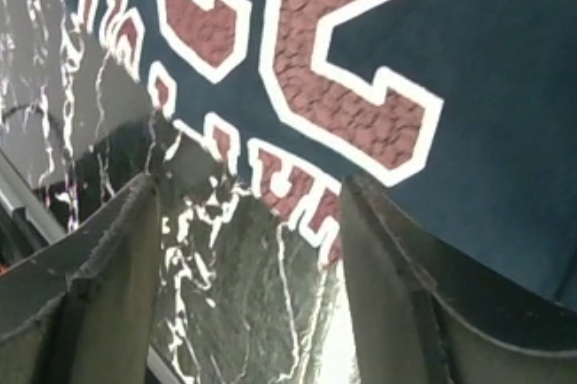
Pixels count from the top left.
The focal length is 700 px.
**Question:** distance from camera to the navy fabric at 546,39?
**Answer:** 14.0 cm

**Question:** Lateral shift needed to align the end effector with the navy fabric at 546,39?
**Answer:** right 6.0 cm

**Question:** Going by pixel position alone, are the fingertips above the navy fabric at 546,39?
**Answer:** no

